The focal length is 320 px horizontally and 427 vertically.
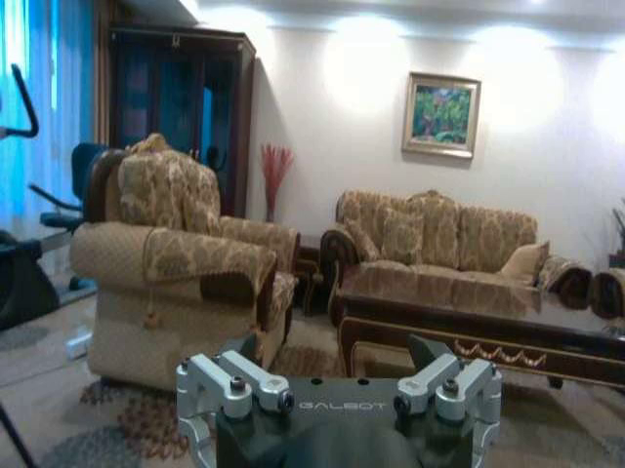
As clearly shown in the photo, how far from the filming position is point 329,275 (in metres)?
2.865

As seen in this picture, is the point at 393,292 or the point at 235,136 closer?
the point at 393,292

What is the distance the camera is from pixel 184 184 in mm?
1917

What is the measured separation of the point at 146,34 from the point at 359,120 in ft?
7.894

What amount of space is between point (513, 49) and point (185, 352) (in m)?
3.854

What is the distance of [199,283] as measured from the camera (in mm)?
1433

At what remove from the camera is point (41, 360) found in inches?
71.98

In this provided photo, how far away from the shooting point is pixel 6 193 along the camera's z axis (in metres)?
2.849

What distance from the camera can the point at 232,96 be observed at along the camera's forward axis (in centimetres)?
335.2

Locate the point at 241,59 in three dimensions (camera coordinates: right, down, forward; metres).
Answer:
(-0.806, -1.384, 3.340)

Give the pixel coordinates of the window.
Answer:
(57,97)

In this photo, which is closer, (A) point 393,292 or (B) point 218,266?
(B) point 218,266

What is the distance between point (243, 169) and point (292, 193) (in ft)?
1.971

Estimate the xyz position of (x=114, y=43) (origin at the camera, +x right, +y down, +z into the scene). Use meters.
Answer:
(-2.245, -1.579, 3.469)

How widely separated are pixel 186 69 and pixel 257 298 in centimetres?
267.8

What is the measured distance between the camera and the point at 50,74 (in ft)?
10.090

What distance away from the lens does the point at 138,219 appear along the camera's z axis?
160.2 cm

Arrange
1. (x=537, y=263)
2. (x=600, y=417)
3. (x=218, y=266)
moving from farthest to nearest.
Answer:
(x=537, y=263) → (x=600, y=417) → (x=218, y=266)
